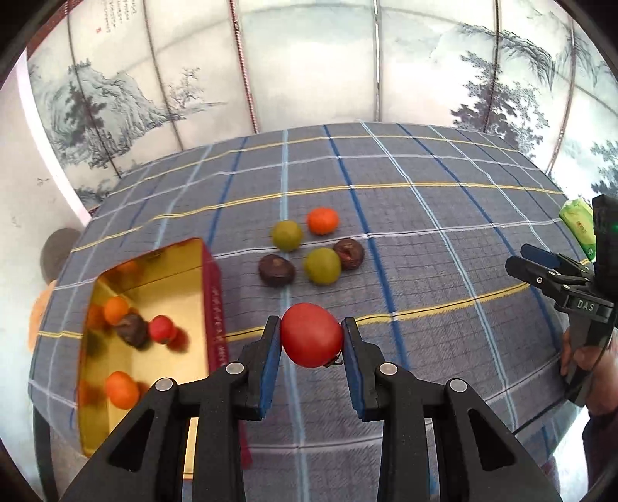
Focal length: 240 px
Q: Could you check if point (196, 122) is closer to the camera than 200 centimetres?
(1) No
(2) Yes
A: (2) Yes
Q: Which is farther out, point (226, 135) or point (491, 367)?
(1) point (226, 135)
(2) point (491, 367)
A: (1) point (226, 135)
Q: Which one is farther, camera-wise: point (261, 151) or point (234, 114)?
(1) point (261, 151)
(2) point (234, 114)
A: (2) point (234, 114)
